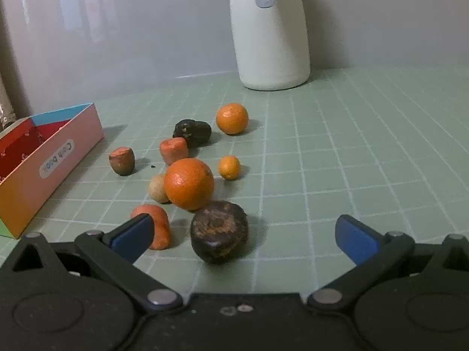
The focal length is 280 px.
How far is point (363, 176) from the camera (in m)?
0.228
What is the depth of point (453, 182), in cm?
19.3
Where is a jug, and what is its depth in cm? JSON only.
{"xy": [266, 3], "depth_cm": 33.8}
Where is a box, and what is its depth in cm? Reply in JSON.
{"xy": [36, 152], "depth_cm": 25.1}
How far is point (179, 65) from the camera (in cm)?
57.5
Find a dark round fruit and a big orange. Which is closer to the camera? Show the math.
Dark round fruit: pixel (220, 226), depth: about 17.2 cm
Big orange: pixel (188, 177), depth: about 20.6 cm
Depths: 17.2 < 20.6
Answer: dark round fruit
